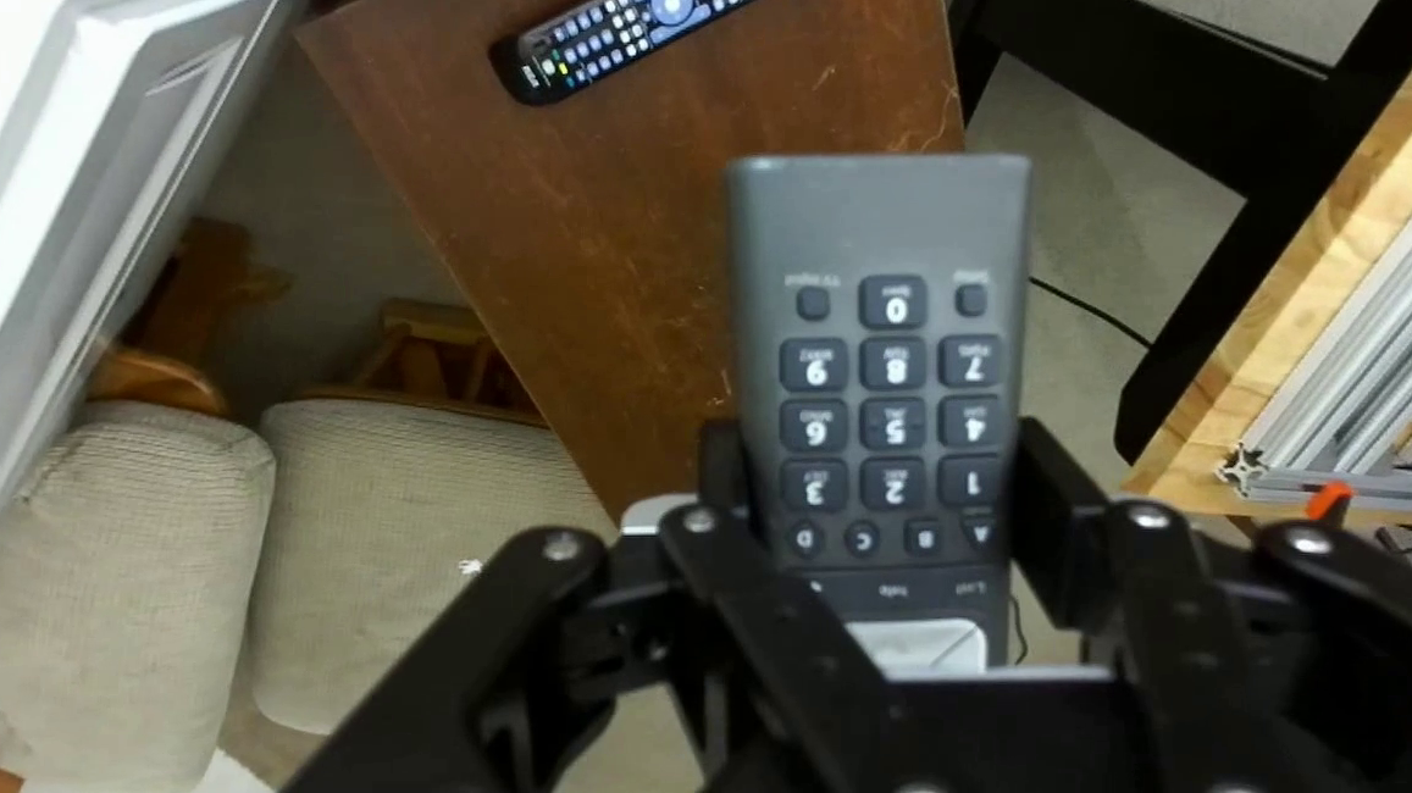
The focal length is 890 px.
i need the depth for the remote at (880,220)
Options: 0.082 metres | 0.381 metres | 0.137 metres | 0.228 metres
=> 0.137 metres
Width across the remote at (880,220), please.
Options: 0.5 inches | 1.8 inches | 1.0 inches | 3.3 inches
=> 1.8 inches
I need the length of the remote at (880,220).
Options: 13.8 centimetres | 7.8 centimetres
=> 7.8 centimetres
